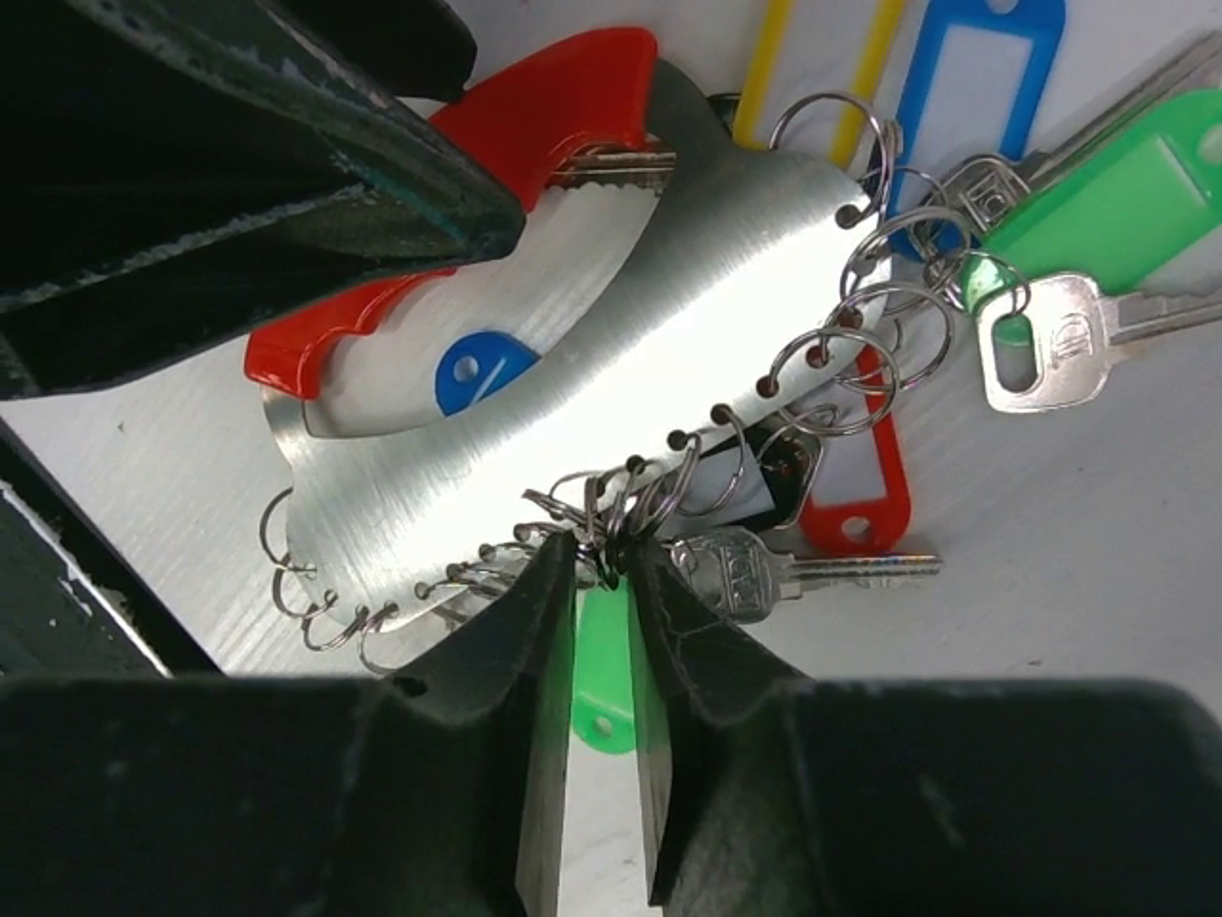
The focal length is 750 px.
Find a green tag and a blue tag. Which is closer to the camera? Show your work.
Green tag: at (1142, 199), depth ≈ 12.0 cm
Blue tag: at (482, 362), depth ≈ 16.2 cm
Depths: 12.0 < 16.2
Closer: green tag
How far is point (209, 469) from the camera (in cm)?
19.6
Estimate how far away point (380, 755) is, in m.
0.037
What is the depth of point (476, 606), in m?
0.174
